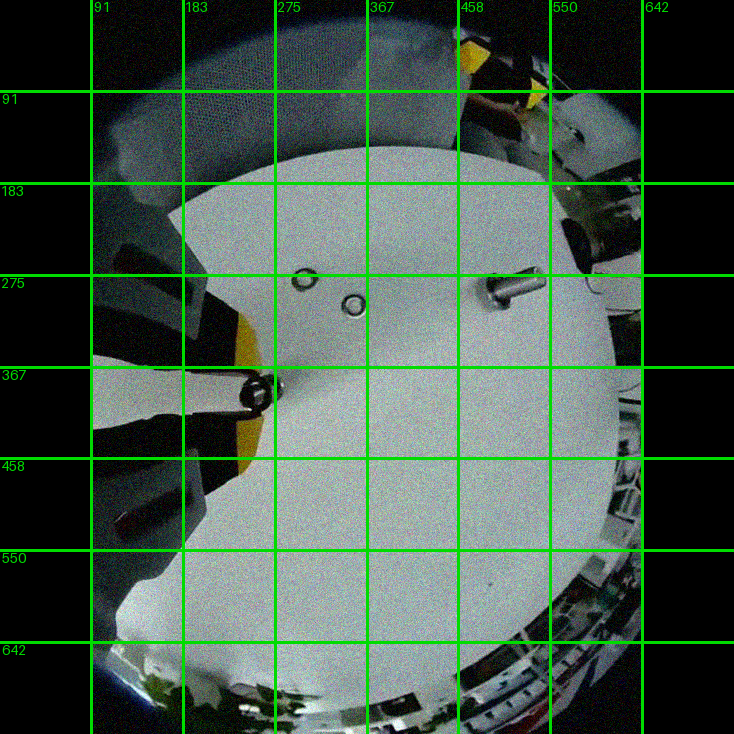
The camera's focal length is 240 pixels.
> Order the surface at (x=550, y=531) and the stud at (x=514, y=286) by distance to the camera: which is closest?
The stud at (x=514, y=286)
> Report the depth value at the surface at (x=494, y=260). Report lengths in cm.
20.6 cm
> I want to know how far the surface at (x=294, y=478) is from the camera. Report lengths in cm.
16.3 cm
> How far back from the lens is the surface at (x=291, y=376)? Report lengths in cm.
16.1 cm
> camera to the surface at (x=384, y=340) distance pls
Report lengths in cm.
17.7 cm
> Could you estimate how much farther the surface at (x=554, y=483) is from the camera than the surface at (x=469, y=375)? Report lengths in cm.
5.3 cm
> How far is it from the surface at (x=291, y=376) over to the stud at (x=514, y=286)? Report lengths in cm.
19.0 cm
